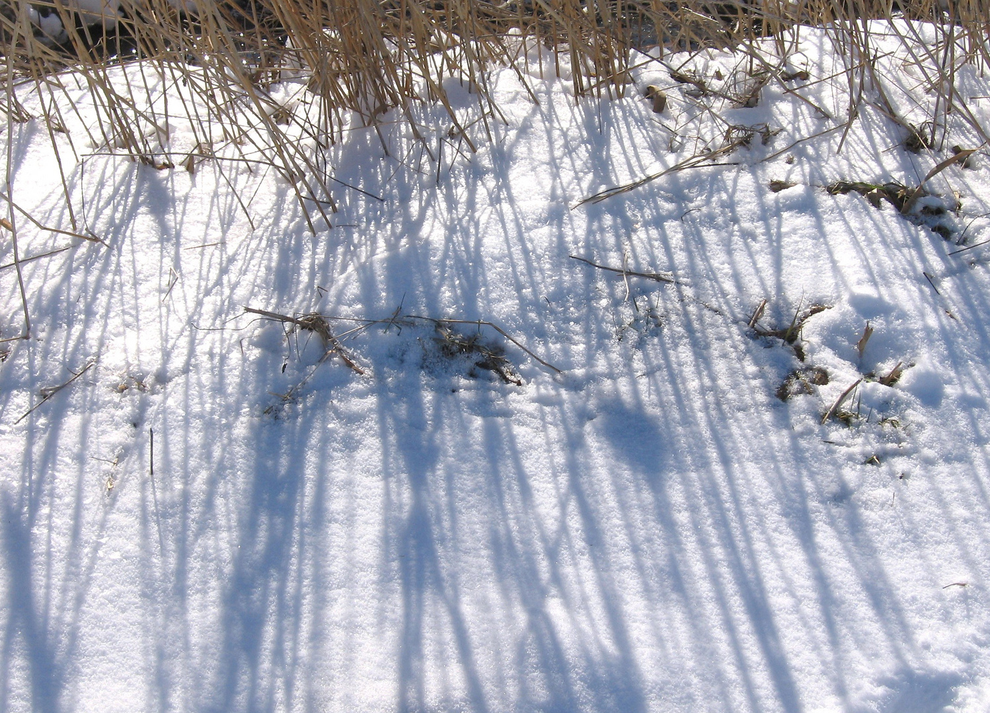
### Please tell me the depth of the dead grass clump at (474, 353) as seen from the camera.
Roughly 143.7 centimetres.

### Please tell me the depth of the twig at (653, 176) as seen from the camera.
Roughly 164.2 centimetres.

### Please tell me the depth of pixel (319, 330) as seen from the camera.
Roughly 144.2 centimetres.

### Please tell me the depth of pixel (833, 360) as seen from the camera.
Roughly 139.9 centimetres.

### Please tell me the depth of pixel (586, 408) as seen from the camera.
Roughly 136.5 centimetres.

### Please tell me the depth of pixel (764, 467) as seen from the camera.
Roughly 128.6 centimetres.

